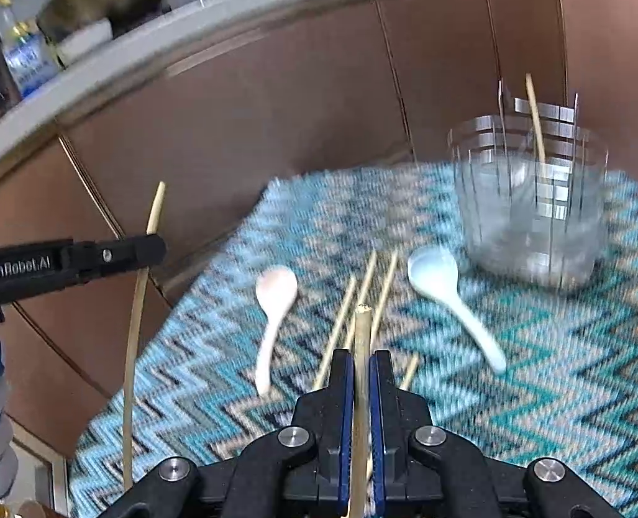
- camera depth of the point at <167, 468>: 6.6 cm
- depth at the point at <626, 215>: 34.3 cm
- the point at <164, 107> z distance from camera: 51.8 cm
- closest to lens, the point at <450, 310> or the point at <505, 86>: the point at <450, 310>
